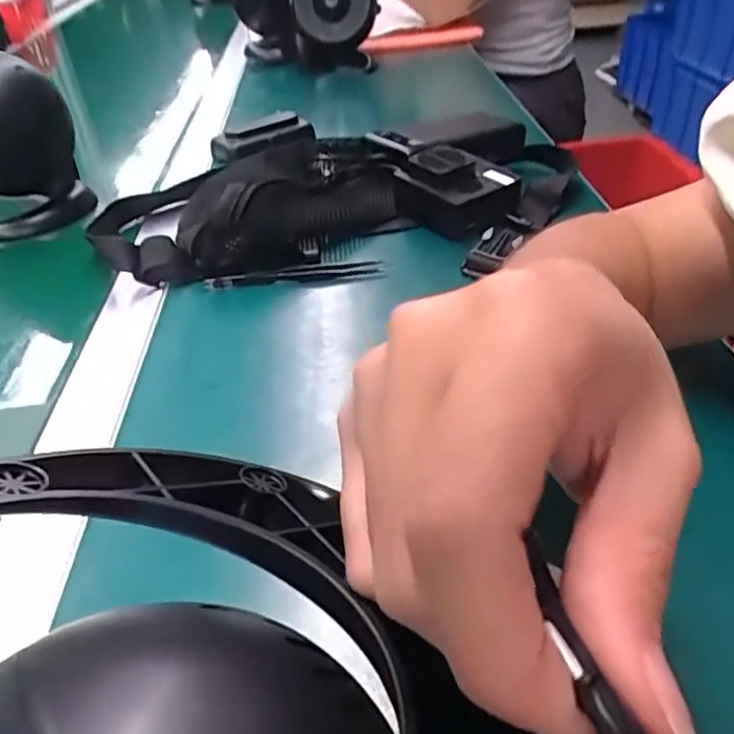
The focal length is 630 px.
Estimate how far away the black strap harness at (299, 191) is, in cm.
54.8
